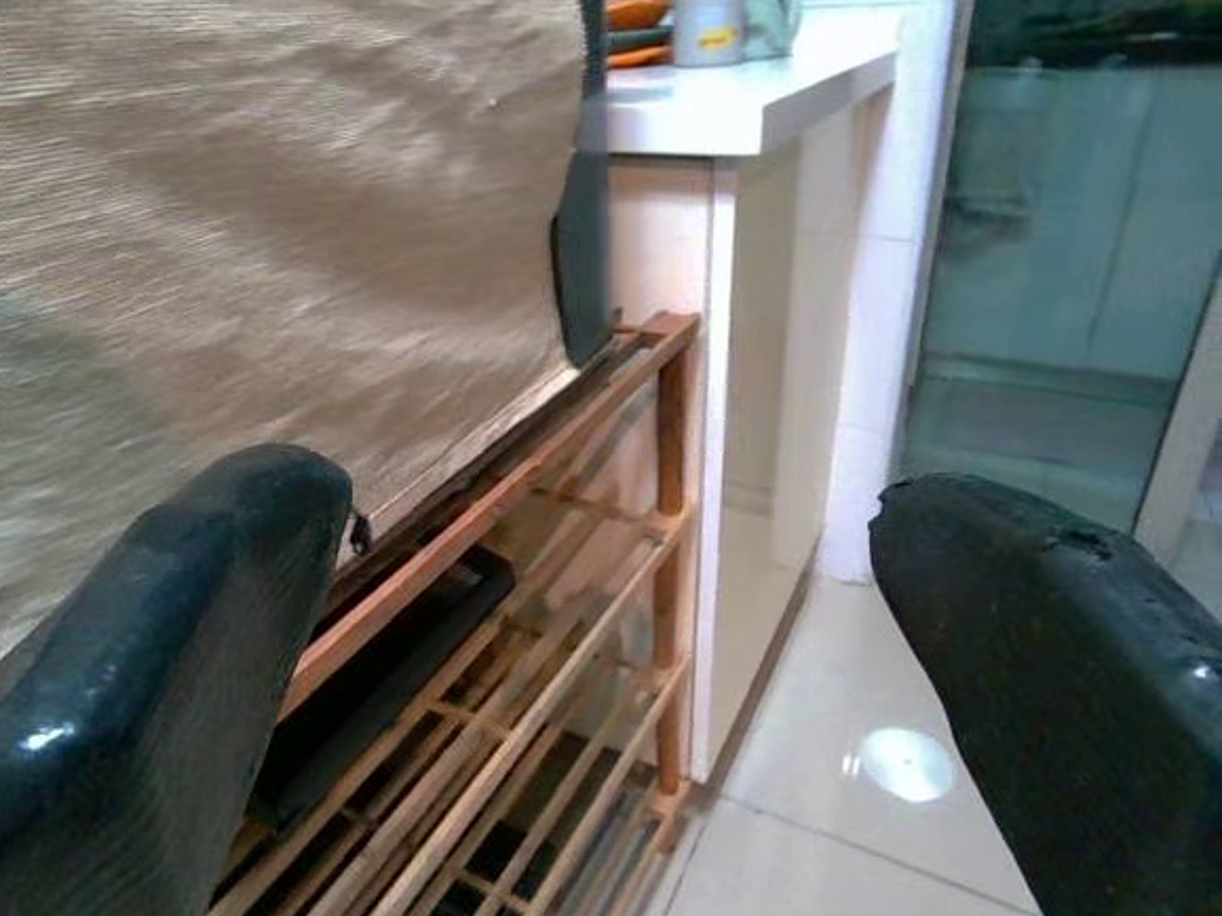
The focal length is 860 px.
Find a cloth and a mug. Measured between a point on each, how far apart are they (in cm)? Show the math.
Cloth: at (212, 207), depth ≈ 29.0 cm
Mug: at (727, 22), depth ≈ 90.4 cm
Gap in the image plane ≈ 45.2 cm
Depth gap = 90.4 - 29.0 = 61.4 cm
Total distance = √(gap in the image plane² + depth gap²) = √(45.2² + 61.4²) = 76.2 cm
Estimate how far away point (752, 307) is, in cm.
74.1
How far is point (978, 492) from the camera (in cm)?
8.7
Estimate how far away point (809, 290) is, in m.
0.89
